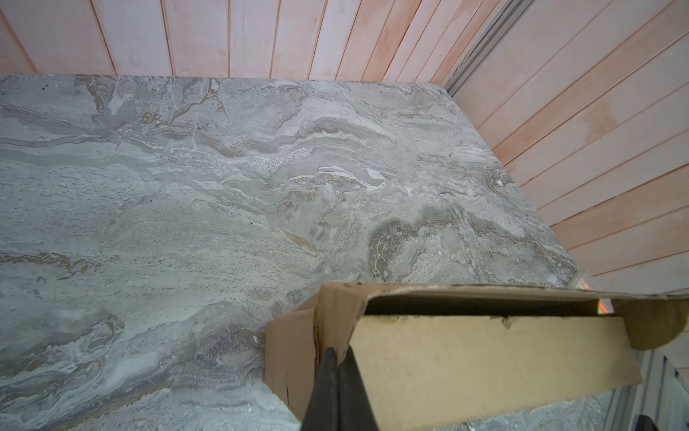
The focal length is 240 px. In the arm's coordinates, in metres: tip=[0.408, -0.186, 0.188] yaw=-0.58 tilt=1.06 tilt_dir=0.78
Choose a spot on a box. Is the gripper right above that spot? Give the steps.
Box: pixel (463, 353)
Where the gripper would land: (308, 367)
Offset right in the picture ≈ 0.080 m
Offset up in the picture ≈ 0.006 m
Picture right, in the arm's axes = (cos(yaw), sin(yaw)) = (cos(-0.58), sin(-0.58)) = (0.836, -0.548)
Picture up, in the arm's axes = (-sin(yaw), cos(yaw)) = (0.548, 0.836)
Move = offset right × picture right + offset up × picture up = 0.080 × (0.836, -0.548) + 0.006 × (0.548, 0.836) = (0.070, -0.039) m
Target = tip + move = (0.408, -0.186) + (0.070, -0.039) = (0.478, -0.225) m
Distance to move = √(0.070² + (-0.039)²) = 0.080 m
Lined up (within 0.02 m)? 0.080 ≥ 0.02, so no
